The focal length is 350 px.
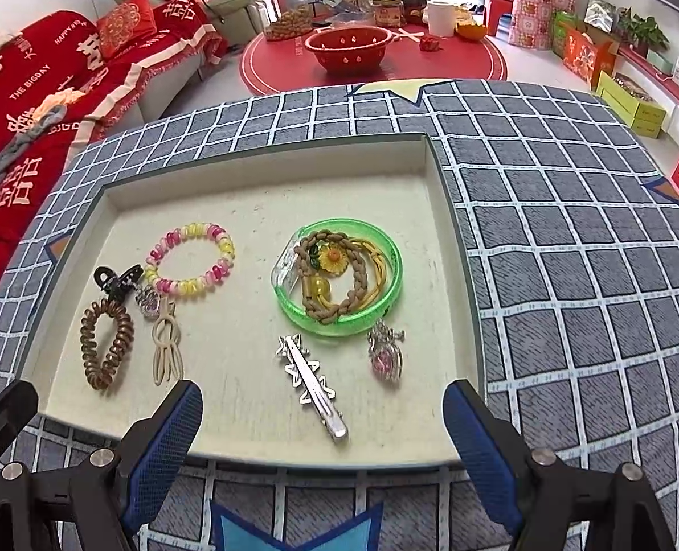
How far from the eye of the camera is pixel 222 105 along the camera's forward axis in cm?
38.2

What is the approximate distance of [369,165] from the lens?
25.2cm

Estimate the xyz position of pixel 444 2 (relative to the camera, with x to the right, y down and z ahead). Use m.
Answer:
(0.291, -0.737, 0.700)

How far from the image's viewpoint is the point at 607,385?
0.15 m

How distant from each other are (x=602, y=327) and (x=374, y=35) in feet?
2.41

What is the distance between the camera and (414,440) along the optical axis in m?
0.15

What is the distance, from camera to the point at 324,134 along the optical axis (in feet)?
1.00

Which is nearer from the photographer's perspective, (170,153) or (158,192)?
(158,192)

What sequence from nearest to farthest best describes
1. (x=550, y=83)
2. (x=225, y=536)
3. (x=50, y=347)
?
(x=225, y=536) < (x=50, y=347) < (x=550, y=83)

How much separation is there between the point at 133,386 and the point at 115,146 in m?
0.37

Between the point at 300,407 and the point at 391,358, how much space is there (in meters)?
0.05

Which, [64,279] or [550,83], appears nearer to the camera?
[64,279]

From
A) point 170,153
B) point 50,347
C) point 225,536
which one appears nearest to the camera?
point 225,536

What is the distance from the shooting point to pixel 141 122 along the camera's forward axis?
46.87 inches

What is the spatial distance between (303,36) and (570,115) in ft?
2.84

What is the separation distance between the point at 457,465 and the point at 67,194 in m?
0.50

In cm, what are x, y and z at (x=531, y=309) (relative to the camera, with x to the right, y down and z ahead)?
(11.1, 1.9, 18.1)

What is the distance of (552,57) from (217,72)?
217.7cm

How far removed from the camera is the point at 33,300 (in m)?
0.25

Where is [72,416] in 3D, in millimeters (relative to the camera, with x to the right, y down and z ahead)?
(-184, 96, 175)

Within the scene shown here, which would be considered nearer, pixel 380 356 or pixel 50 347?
pixel 380 356

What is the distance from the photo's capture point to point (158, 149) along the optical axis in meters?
0.35

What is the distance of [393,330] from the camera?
0.612 ft
